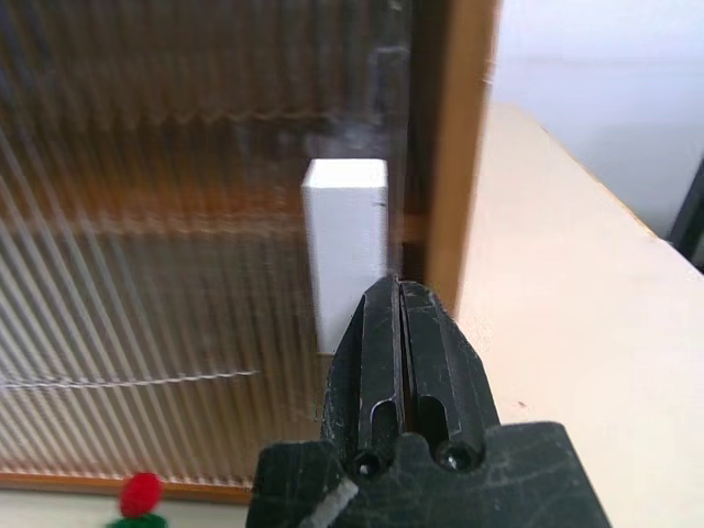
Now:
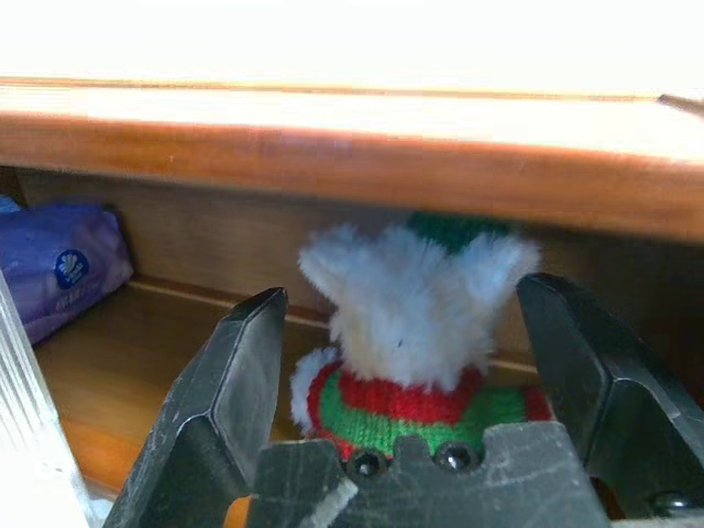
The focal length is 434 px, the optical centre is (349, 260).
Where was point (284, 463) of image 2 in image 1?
on the gripper
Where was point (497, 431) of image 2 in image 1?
on the gripper
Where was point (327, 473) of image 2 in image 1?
on the gripper
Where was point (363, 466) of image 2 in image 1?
on the gripper
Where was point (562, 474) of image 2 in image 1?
on the gripper
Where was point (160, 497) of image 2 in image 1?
on the gripper
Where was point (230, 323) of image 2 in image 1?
on the gripper
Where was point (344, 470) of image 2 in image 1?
on the gripper
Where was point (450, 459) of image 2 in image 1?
on the gripper
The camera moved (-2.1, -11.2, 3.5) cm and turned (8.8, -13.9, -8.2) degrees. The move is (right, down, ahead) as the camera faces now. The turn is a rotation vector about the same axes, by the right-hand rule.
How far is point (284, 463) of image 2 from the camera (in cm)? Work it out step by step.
Same point in image 1: it moves with the camera, so can't triangulate
Estimated depth ~ 6.2 cm
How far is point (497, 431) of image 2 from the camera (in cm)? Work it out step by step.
Same point in image 1: it moves with the camera, so can't triangulate
Estimated depth ~ 6.3 cm
